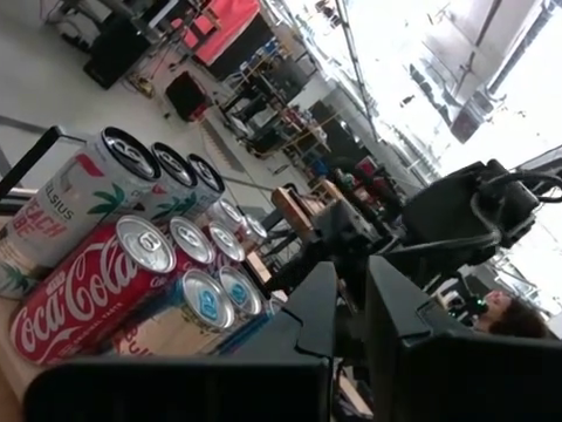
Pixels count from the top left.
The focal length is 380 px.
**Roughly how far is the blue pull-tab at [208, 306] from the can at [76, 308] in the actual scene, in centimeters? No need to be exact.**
9 centimeters

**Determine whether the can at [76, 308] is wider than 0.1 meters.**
No

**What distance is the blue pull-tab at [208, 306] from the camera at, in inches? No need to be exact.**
11 inches

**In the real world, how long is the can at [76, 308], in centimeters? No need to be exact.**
13 centimeters

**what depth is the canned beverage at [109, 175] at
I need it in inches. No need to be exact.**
11 inches

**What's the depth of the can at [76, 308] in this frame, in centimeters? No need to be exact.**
27 centimeters

